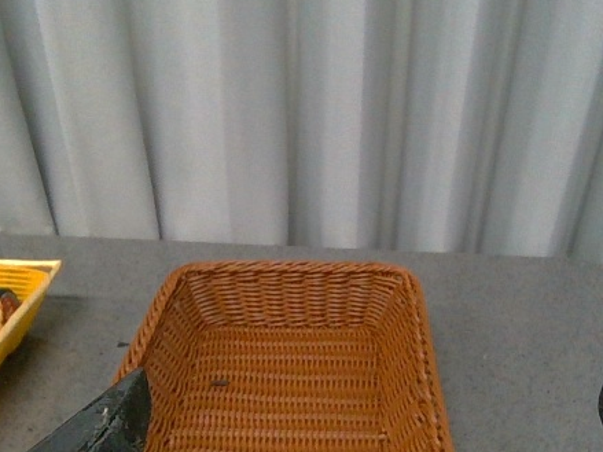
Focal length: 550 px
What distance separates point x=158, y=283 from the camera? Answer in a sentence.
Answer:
I'd estimate 64.9 centimeters.
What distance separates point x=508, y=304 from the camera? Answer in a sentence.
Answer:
I'd estimate 60.7 centimeters.
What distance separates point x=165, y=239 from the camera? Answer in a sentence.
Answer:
I'd estimate 76.3 centimeters.
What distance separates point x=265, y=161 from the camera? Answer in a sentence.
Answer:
I'd estimate 68.9 centimeters.
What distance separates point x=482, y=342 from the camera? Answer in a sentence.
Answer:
I'd estimate 54.3 centimeters.
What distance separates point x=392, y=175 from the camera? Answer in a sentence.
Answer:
I'd estimate 71.5 centimeters.
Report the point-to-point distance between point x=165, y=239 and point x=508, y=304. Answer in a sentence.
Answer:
That's roughly 45.5 centimeters.
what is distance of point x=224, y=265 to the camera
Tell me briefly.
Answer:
Somewhere near 55.0 centimeters.
